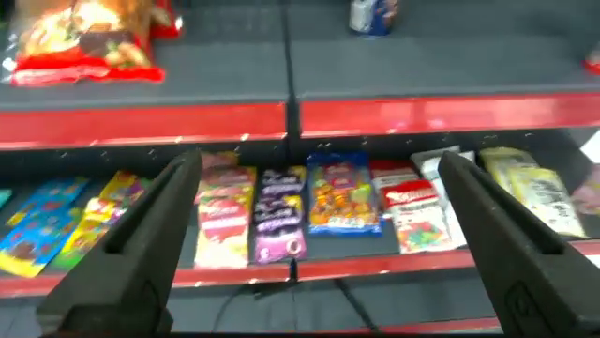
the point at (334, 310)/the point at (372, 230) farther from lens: The point at (334, 310).
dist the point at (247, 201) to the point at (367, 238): 11.1 in.
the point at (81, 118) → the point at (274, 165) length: 19.7 in.
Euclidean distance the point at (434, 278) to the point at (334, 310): 14.1 in.
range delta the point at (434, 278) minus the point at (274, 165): 8.8 in.
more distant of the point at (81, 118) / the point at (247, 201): The point at (247, 201).
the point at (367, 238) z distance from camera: 26.6 in.
